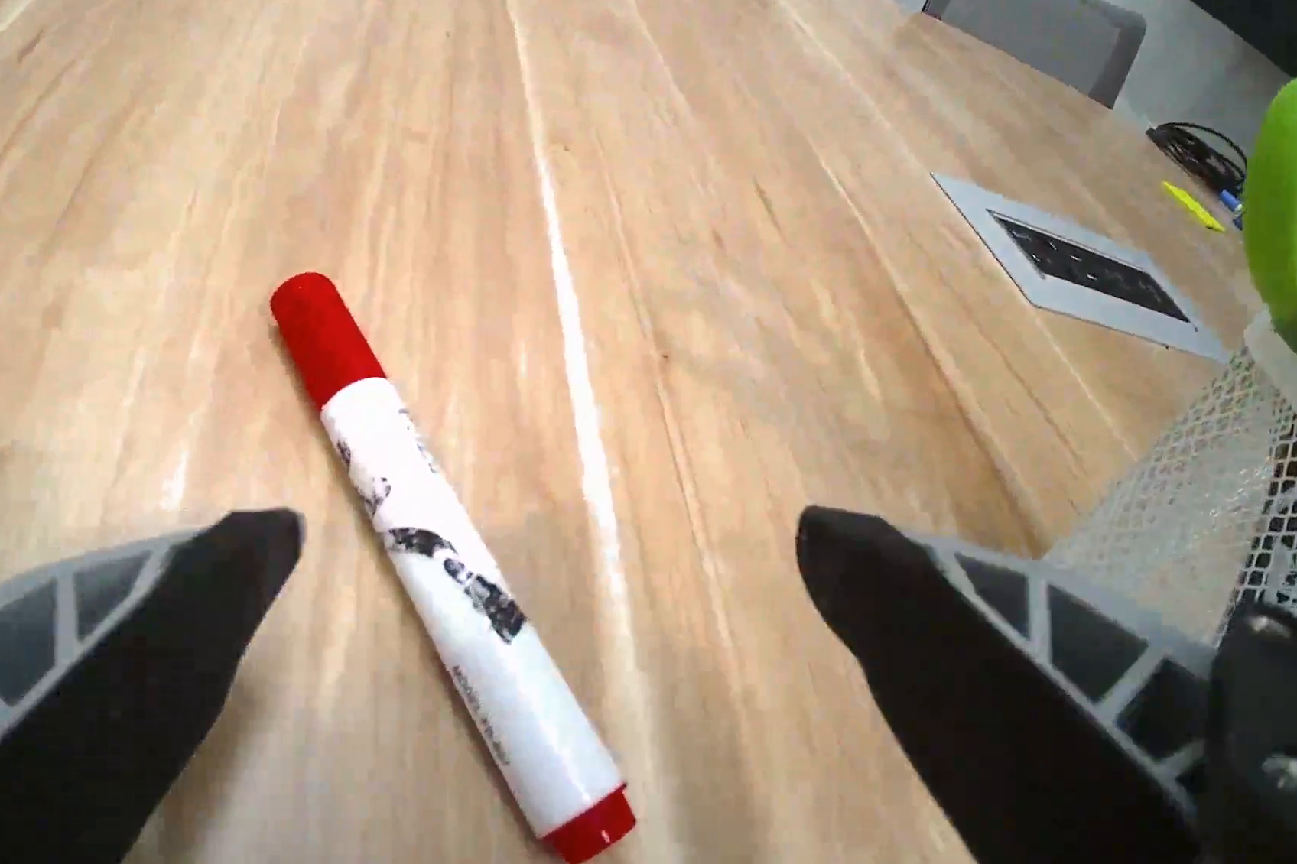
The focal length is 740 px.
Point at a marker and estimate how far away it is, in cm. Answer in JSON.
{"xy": [551, 758], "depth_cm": 11.9}
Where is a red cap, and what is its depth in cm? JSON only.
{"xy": [327, 347], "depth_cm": 16.5}
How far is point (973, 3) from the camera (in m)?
0.960
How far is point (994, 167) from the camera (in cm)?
52.0
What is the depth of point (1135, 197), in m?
0.671
